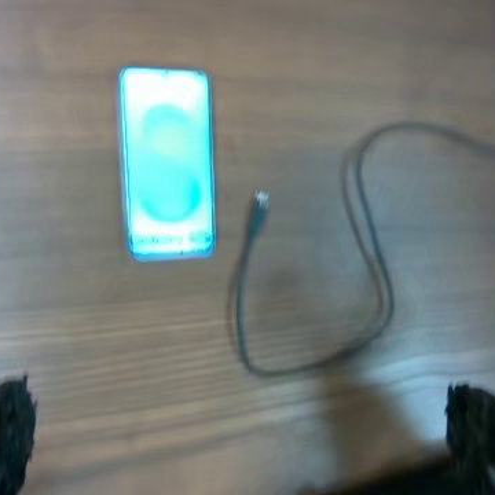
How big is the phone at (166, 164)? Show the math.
Actual size ≈ 15.5 cm
Opposite edges: (164, 69), (169, 258)
Size in pixels = sqrt((169 - 164)^2 + (258 - 69)^2) = 189 px
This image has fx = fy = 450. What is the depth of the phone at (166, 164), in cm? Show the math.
Distance = focal length * actual size / size in pixels = 450 * 15.5 / 189 = 36.9 cm
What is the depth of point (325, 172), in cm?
42.3
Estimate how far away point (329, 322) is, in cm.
43.7
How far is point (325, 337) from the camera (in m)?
0.436
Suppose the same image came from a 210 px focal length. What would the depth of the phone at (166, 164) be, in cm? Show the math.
Distance = focal length * actual size / size in pixels = 210 * 15.5 / 189 = 17.2 cm
